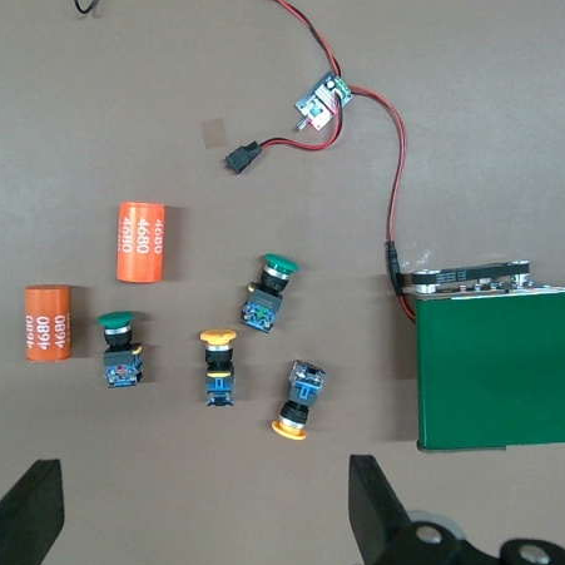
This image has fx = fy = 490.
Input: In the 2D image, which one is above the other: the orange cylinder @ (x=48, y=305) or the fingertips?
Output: the orange cylinder @ (x=48, y=305)
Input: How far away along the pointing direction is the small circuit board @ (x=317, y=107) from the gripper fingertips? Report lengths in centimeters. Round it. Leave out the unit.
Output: 35
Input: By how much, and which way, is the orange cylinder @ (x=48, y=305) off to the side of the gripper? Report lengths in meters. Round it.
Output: left by 0.19
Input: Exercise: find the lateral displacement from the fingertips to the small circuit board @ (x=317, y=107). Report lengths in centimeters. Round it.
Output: right by 9
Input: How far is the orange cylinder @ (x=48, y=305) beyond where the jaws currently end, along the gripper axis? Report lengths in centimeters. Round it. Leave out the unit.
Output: 34
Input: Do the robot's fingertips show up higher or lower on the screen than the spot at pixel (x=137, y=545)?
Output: higher
